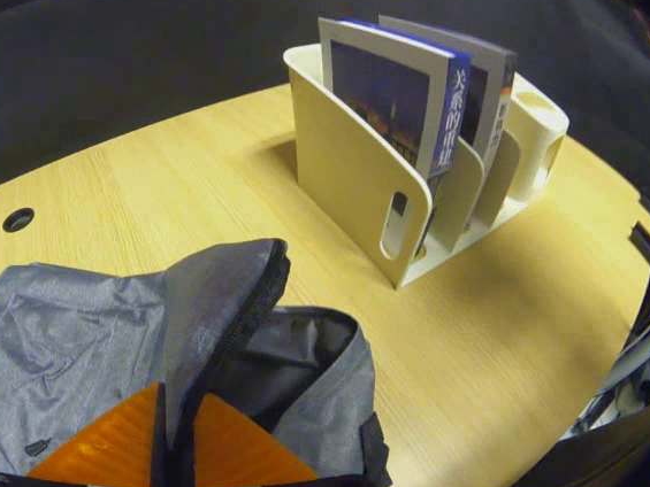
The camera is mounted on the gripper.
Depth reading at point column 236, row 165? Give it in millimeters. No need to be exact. 503 millimeters
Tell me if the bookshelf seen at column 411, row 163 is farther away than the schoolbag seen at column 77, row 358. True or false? True
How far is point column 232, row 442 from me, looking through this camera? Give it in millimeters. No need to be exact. 93 millimeters
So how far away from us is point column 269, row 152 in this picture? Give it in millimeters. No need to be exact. 529 millimeters
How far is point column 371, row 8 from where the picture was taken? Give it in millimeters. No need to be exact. 616 millimeters
